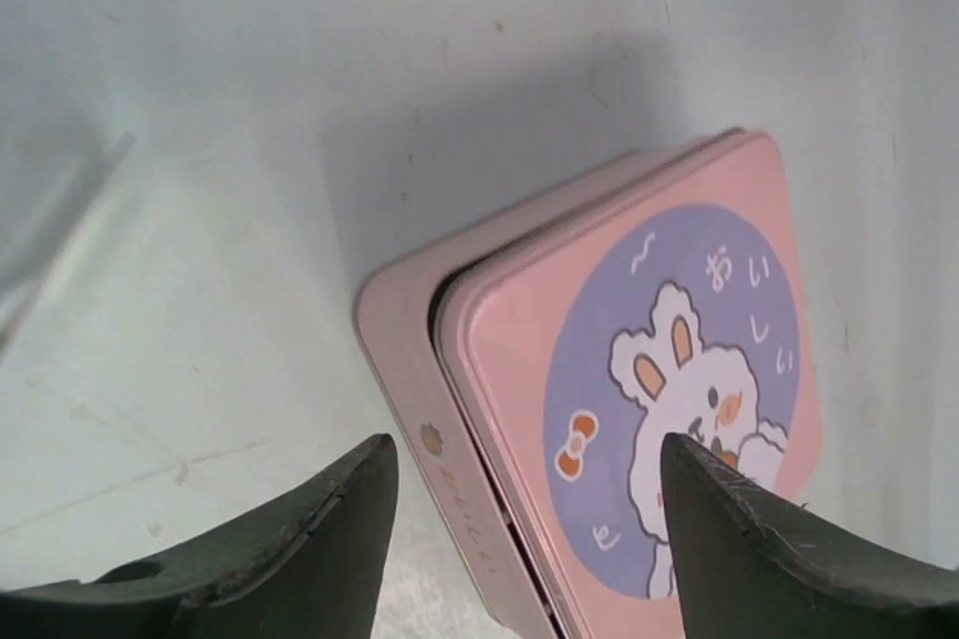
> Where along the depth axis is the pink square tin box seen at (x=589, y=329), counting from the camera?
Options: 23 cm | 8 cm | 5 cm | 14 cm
23 cm
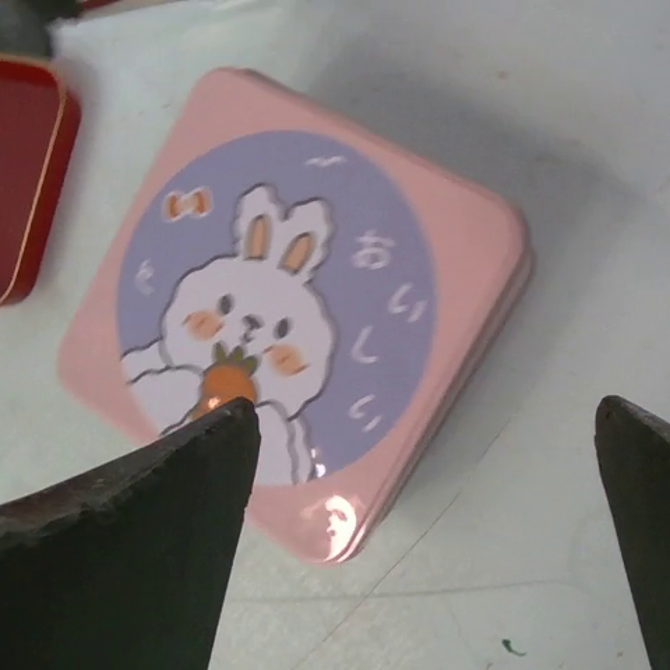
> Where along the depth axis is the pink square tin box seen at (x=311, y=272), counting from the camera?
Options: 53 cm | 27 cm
27 cm
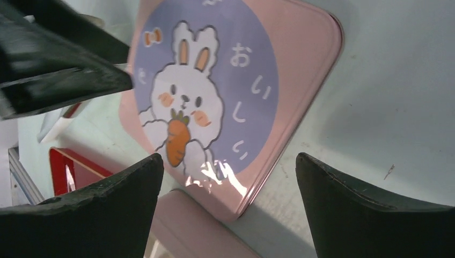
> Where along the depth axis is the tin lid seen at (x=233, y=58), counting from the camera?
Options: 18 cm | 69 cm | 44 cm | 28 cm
18 cm
